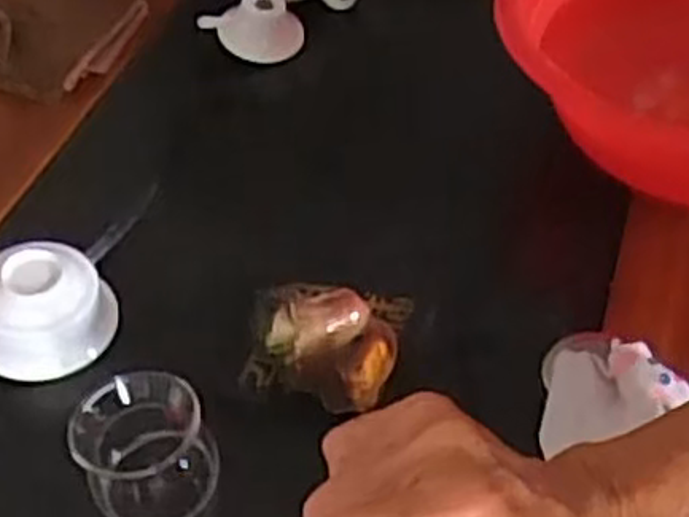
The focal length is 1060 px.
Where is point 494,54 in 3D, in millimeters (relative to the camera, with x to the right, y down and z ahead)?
(116, -158, 812)

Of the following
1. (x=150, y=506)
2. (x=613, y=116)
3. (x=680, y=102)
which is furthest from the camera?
(x=680, y=102)

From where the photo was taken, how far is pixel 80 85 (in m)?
0.80

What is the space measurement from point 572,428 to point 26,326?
12.11 inches

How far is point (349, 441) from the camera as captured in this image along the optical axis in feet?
1.19

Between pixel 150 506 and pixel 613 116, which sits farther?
pixel 613 116

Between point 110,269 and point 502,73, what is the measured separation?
0.33m

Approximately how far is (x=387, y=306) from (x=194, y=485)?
152mm

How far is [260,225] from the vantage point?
72.3 centimetres

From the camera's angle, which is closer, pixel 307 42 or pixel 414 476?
pixel 414 476

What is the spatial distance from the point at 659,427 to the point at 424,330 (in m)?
0.25

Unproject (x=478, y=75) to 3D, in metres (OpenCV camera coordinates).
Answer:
(0.102, -0.139, 0.801)

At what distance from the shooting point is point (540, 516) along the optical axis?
0.32 metres

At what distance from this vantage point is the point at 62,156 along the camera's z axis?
750 mm

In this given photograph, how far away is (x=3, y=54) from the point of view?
810mm

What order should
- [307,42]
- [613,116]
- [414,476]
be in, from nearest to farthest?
[414,476] < [613,116] < [307,42]

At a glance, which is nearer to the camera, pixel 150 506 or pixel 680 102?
pixel 150 506

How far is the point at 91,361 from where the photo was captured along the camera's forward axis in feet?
2.08

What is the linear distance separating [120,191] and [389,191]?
186mm

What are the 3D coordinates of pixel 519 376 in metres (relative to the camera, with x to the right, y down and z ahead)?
(0.098, 0.066, 0.588)

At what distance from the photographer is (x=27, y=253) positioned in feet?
2.03

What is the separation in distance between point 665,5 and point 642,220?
0.17 m

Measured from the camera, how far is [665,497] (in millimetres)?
346
